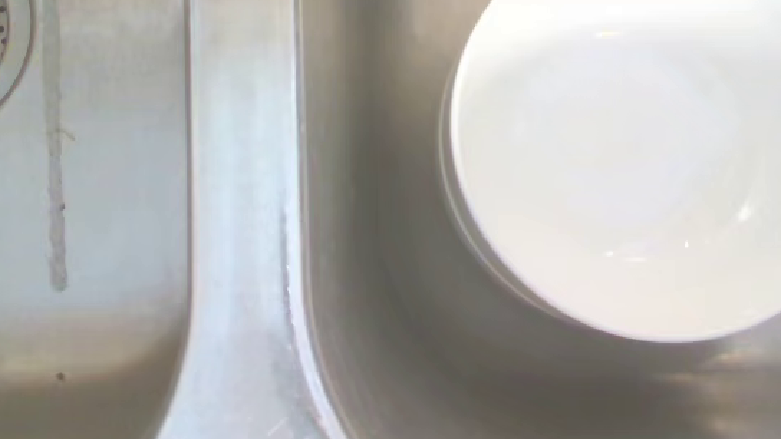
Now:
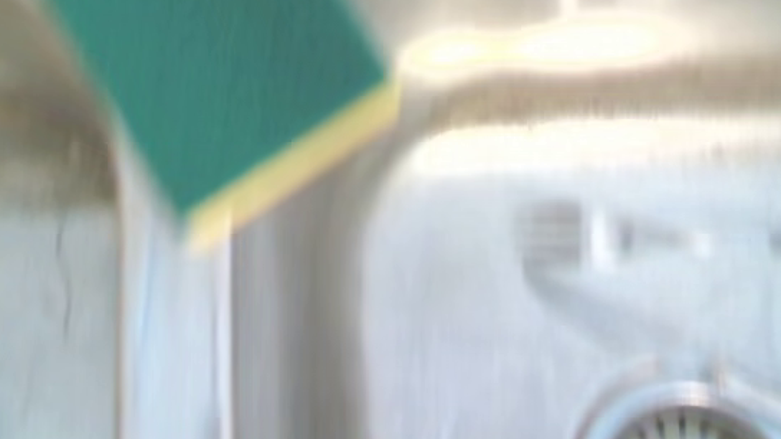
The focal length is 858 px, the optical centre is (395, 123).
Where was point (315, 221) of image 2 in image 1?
out of view
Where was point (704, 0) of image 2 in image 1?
out of view
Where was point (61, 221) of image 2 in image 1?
out of view
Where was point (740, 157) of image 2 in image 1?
out of view
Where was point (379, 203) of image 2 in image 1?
out of view
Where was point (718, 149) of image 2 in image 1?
out of view
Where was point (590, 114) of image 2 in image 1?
out of view
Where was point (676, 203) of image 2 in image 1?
out of view
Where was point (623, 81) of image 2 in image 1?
out of view
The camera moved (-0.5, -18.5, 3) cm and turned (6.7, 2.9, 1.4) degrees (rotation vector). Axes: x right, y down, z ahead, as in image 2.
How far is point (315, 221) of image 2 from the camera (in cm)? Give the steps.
In image 1: out of view, so can't triangulate
Depth ≈ 40.9 cm
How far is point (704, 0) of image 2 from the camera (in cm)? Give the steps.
In image 1: out of view, so can't triangulate
Depth ≈ 41.0 cm
